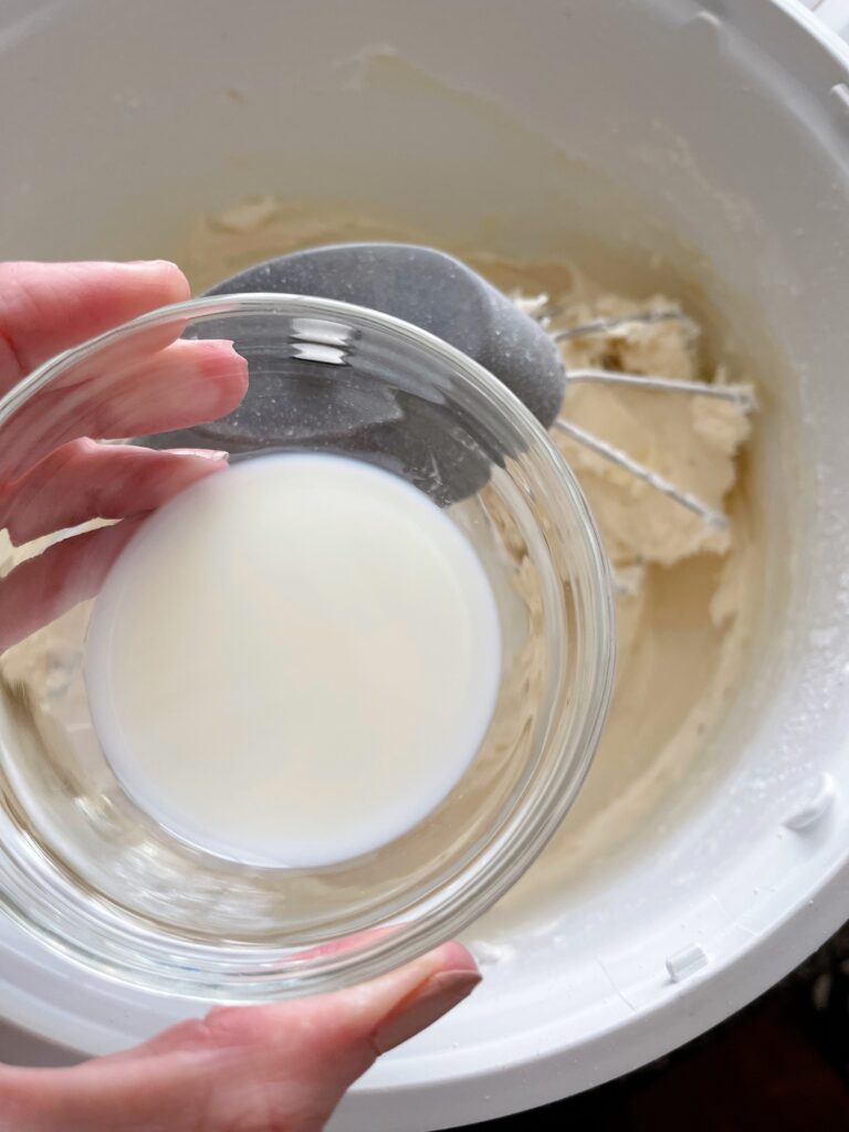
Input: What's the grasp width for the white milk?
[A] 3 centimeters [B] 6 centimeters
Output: [B]
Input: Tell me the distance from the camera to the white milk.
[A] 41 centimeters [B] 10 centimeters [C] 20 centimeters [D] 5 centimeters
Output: [C]
